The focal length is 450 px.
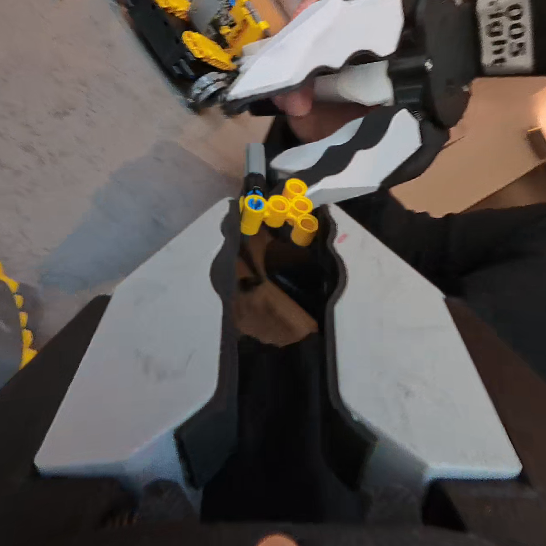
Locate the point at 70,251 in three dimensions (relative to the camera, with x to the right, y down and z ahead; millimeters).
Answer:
(-80, -10, 179)

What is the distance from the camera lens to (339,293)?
0.316ft

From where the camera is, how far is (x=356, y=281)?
98 millimetres

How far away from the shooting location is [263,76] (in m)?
0.15

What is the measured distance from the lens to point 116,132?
257mm

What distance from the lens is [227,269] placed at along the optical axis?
4.11 inches

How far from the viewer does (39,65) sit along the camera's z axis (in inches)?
9.10

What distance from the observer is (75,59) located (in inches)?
10.37

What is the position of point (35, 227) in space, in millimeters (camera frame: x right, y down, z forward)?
(-90, -19, 172)

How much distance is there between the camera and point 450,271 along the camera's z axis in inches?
16.56

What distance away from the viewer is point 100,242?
197 millimetres

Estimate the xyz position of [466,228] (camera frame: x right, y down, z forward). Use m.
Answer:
(0.182, -0.045, 0.419)
